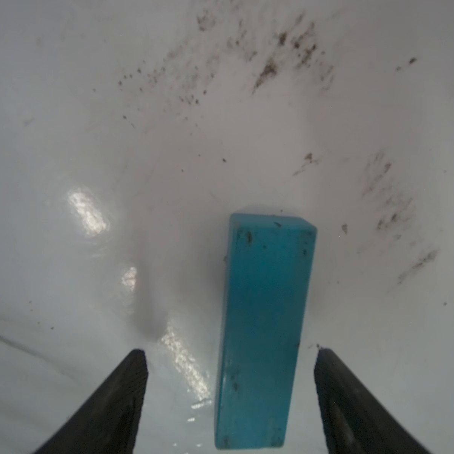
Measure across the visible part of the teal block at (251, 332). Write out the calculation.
Physical size ≈ 2.9 cm
Edge pixels: (222, 330), (300, 336)
Apparent size = √((300 − 222)² + (336 − 330)²) = 78 px
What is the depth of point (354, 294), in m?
0.11
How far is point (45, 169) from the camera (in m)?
0.09
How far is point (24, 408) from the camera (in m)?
0.11
